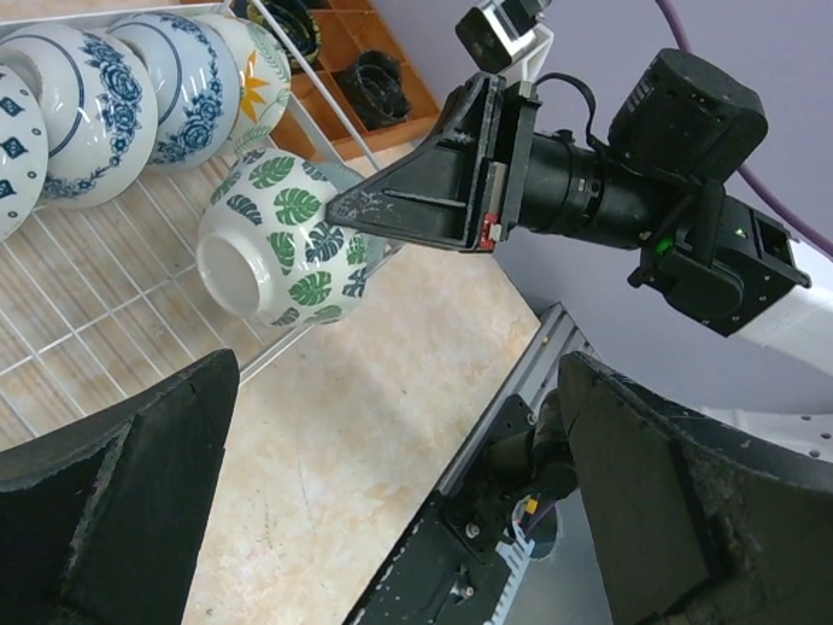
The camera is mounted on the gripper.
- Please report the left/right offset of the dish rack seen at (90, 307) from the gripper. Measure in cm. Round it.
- 23 centimeters left.
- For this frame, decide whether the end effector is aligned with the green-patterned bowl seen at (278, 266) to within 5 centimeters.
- No.
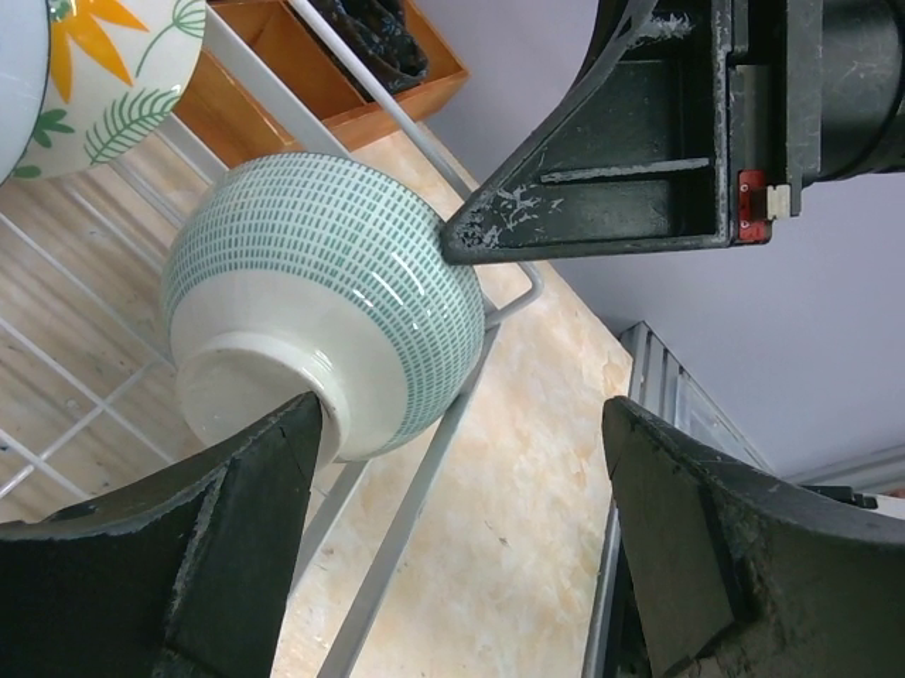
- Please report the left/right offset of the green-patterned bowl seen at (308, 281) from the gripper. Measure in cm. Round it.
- 4 centimeters left.
